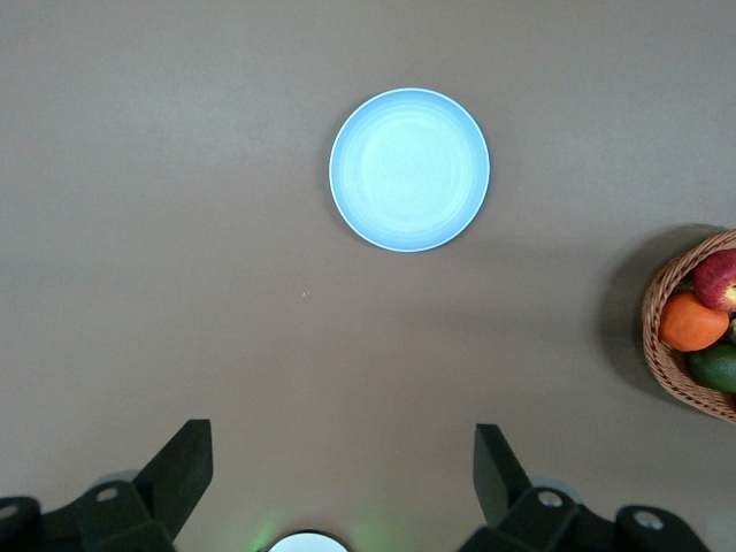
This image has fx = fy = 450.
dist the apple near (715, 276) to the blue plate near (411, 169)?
37.8 centimetres.
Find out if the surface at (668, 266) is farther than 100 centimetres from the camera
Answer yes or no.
No.
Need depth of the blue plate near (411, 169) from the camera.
56.9 centimetres.
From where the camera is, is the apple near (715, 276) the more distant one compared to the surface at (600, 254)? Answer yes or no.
No.
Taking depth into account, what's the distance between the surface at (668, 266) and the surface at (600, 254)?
8.9 centimetres.
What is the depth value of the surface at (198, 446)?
13.9 centimetres.
